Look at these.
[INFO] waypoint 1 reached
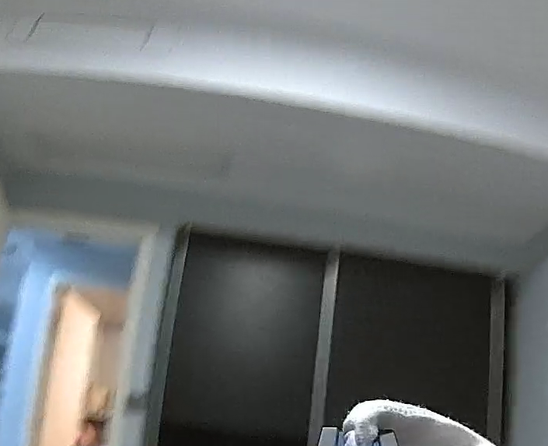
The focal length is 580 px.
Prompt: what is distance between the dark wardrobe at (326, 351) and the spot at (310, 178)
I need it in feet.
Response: Somewhere around 2.5 feet.

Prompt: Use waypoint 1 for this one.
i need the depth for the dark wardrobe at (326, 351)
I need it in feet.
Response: About 8.4 feet from the camera.

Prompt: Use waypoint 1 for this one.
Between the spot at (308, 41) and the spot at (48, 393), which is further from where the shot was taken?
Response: The more distant is the spot at (48, 393).

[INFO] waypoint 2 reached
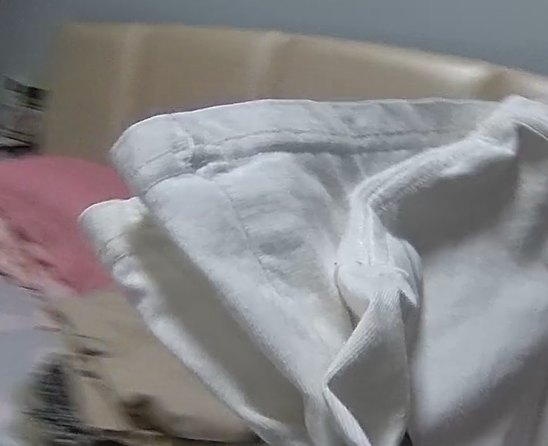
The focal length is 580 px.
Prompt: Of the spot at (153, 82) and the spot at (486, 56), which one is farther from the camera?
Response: The spot at (153, 82), I'd say.

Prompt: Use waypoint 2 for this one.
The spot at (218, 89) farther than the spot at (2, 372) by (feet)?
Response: The spot at (218, 89) is 1.7 feet farther back.

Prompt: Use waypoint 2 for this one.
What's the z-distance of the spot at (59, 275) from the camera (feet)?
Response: Maybe 3.0 feet.

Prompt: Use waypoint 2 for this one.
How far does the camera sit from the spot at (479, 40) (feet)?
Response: I'd say 3.0 feet.

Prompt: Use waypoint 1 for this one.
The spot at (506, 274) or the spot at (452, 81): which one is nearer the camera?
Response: The spot at (452, 81).

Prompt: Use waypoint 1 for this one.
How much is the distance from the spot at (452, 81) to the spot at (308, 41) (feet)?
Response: ~1.9 feet

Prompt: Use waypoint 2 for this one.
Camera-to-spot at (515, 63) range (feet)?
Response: It's 2.9 feet away.

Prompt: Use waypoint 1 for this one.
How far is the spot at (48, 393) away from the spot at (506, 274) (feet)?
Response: Somewhere around 9.4 feet.

